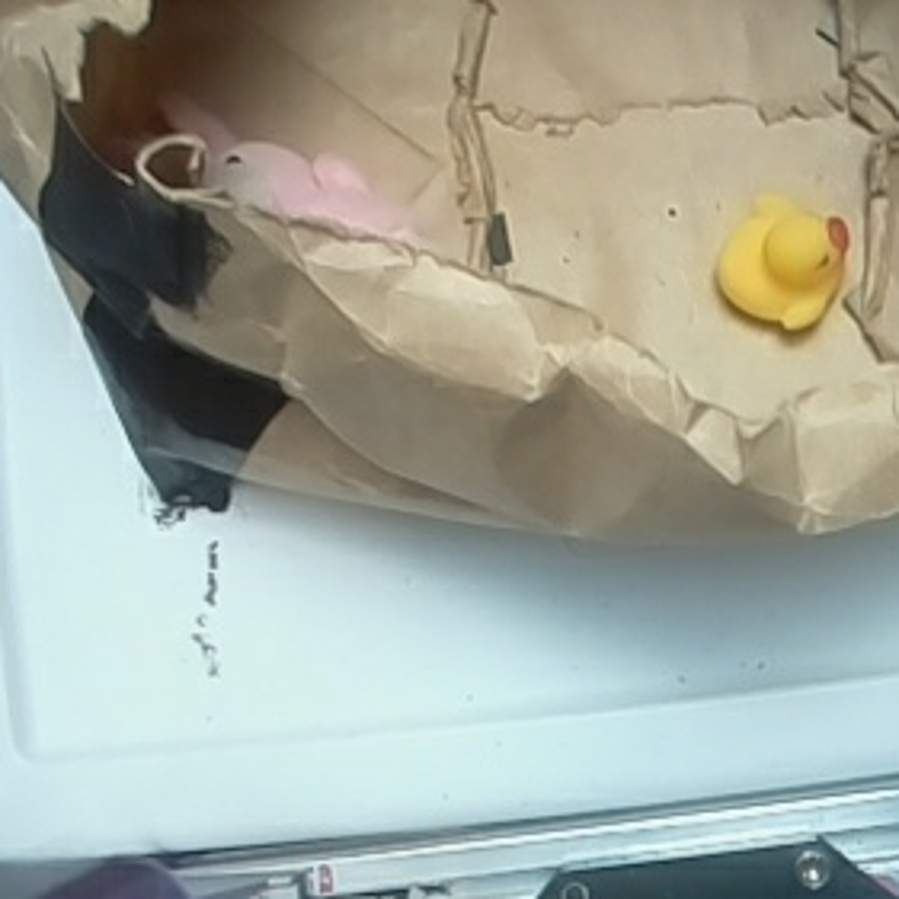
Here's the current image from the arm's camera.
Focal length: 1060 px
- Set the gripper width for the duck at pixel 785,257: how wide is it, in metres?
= 0.03
